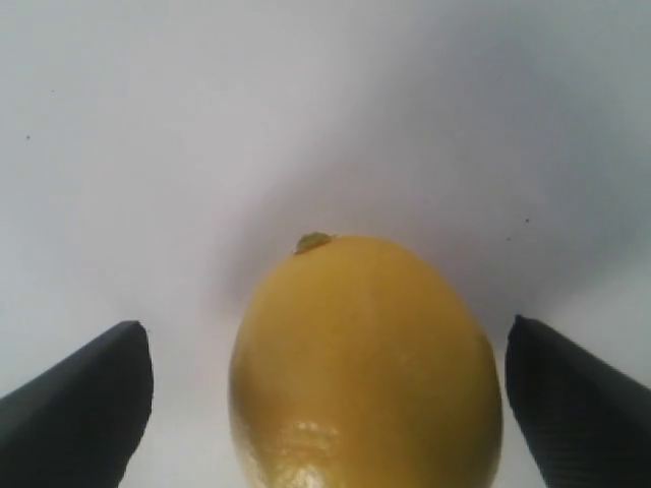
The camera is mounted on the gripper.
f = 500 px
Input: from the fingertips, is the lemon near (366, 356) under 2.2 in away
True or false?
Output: True.
